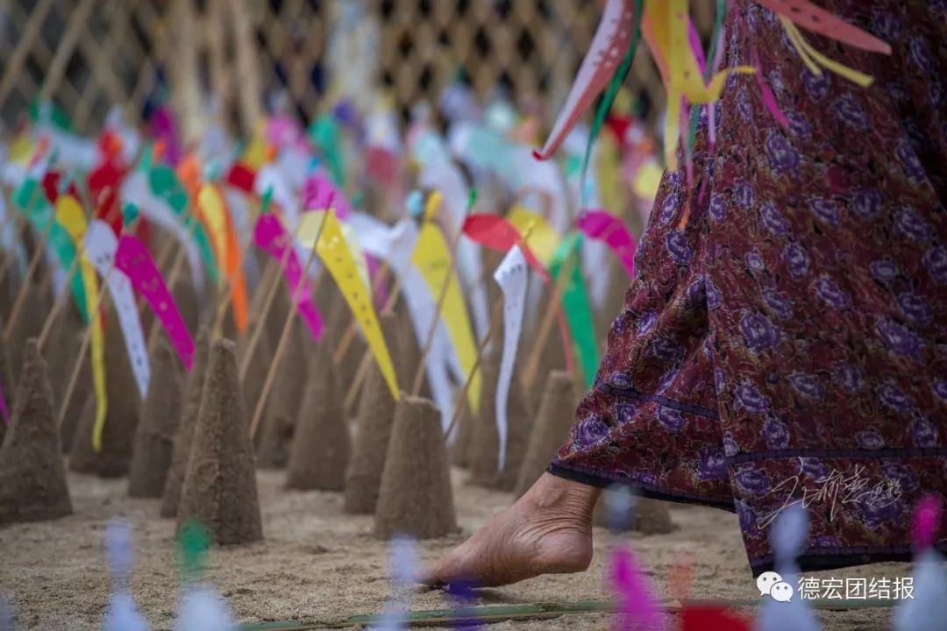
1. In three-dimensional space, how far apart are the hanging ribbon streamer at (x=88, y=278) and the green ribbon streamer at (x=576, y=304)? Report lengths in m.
0.76 m
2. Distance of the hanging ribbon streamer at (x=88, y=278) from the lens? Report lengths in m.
3.44 m
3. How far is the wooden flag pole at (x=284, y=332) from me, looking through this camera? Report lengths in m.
3.26 m
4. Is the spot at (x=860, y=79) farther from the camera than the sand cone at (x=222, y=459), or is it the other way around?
The sand cone at (x=222, y=459)
